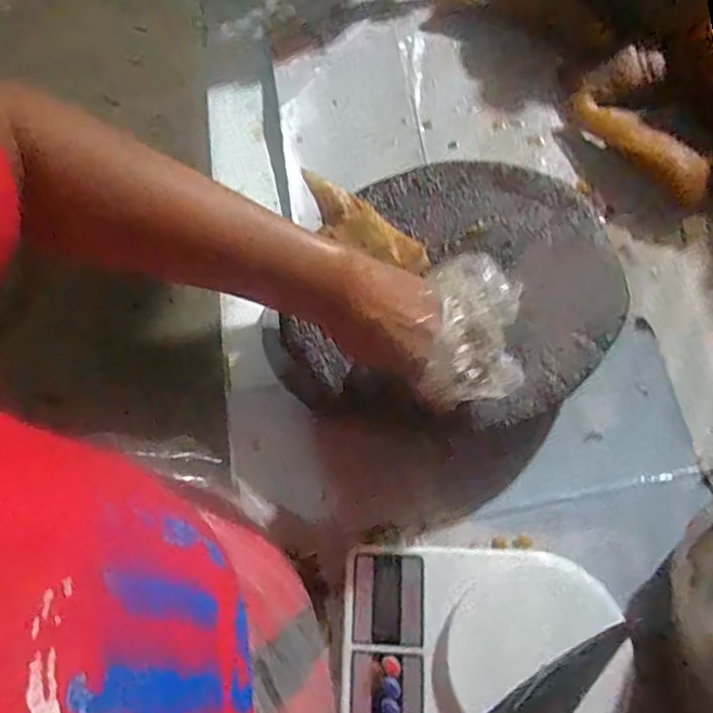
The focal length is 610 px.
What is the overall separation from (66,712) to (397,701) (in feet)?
1.180

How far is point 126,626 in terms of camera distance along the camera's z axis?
182 mm

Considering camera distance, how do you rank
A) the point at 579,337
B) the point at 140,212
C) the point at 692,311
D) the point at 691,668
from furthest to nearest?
the point at 692,311 > the point at 579,337 > the point at 691,668 > the point at 140,212

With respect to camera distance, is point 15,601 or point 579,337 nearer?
point 15,601

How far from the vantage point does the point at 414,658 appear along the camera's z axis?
0.467 m

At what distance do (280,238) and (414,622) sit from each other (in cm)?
31.6

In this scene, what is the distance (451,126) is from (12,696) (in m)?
0.636

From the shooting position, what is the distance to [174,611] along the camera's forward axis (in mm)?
197

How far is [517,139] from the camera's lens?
657 mm

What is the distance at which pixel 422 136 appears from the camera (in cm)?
65.8

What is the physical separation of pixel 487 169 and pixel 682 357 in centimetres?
25.0

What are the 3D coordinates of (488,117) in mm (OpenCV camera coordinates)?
(140, -254, 667)

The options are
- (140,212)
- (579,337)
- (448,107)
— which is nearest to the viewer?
(140,212)

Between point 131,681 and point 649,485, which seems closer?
point 131,681

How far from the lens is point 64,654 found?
0.165m

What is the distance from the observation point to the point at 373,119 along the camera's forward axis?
655 mm

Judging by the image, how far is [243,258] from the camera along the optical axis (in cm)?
36.7

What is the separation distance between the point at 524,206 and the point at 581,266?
7.4cm

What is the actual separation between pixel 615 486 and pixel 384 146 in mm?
402

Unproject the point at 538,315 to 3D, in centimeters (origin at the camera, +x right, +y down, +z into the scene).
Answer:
(15.4, -3.5, 53.0)

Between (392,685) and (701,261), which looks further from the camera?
(701,261)

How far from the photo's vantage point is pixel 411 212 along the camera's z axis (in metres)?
0.551

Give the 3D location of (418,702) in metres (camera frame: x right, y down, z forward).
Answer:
(0.047, 0.262, 0.459)
